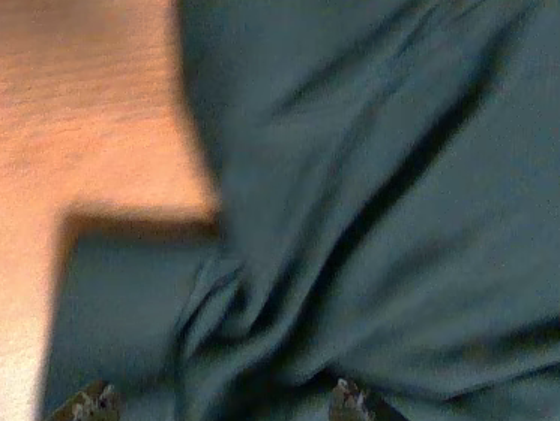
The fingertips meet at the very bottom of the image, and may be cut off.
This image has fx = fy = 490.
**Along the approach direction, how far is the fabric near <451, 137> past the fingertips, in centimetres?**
22 centimetres forward.

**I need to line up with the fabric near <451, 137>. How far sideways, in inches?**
About 5 inches right, I think.

